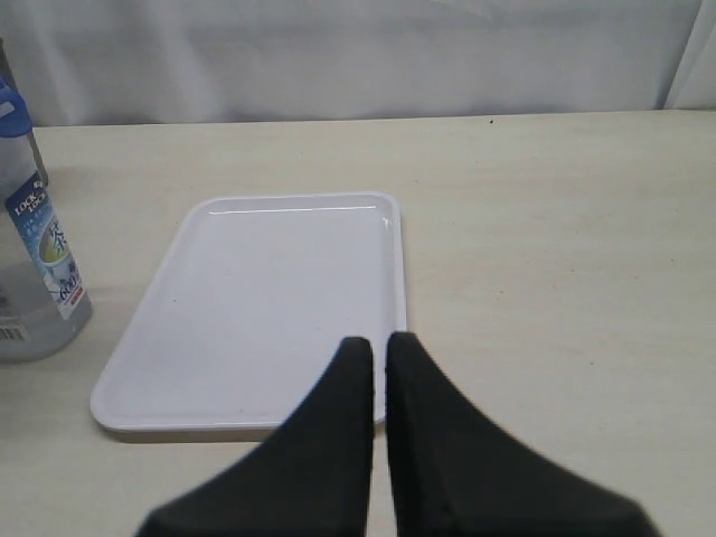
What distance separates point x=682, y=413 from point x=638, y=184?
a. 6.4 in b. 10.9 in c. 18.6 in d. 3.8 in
b
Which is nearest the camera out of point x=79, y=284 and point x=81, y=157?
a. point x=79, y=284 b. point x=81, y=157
a
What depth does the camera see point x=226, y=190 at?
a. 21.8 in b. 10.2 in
a
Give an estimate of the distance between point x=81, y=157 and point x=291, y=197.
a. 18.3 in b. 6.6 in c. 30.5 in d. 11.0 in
d
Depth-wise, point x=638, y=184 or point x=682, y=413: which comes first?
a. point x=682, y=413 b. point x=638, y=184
a
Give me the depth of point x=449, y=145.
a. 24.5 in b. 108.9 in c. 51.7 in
a
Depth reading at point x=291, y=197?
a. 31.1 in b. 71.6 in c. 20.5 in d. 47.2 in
c
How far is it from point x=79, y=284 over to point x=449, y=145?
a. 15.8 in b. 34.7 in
a
